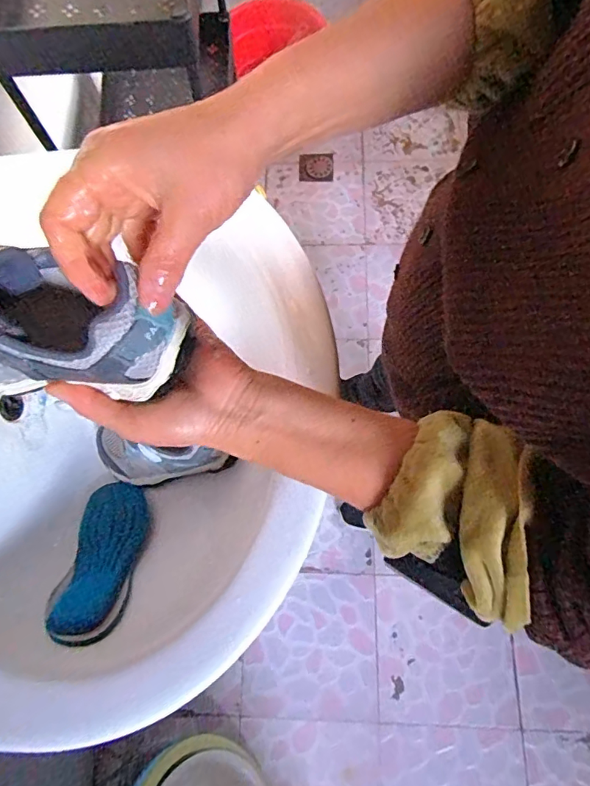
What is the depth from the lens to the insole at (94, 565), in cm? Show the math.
Edge pixels: (133, 485), (70, 647)
Physical span across the line of sight ≈ 16.7 cm
Span in the image = √((133 - 70)² + (647 - 485)²) = 174 px
Focal length ≈ 470 px
Depth = focal length × physical span / span in the image = 470 × 16.7 / 174 = 45.1 cm
